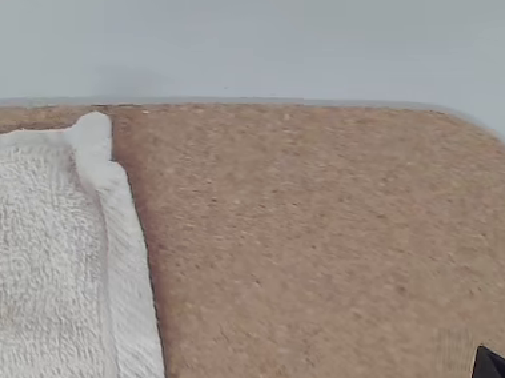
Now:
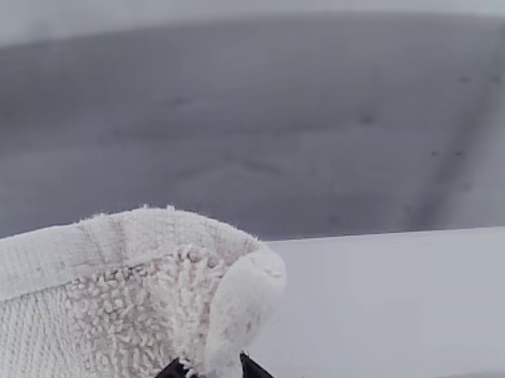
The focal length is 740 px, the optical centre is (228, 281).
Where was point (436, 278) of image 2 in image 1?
[373, 12]
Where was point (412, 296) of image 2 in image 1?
[346, 24]
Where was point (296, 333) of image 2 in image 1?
[223, 48]
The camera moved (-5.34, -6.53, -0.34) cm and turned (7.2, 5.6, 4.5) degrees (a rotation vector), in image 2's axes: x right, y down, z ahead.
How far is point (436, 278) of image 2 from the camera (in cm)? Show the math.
Same point in image 1: (373, 12)
Lens distortion: too large to triangulate
Depth ≈ 25.4 cm
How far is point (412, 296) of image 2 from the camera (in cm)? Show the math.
Same point in image 1: (346, 24)
Lens distortion: too large to triangulate
Depth ≈ 25.2 cm
